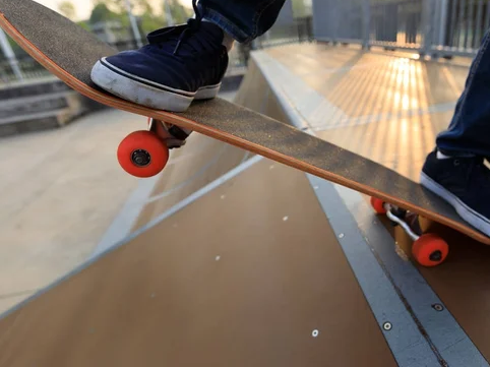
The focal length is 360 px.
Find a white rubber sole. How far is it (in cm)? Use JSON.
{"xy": [146, 89], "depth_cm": 63.5}
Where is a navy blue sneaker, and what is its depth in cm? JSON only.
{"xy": [168, 67], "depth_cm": 66.9}
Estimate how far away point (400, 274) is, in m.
0.73
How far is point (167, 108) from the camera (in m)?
0.66
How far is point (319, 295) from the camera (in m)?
0.74
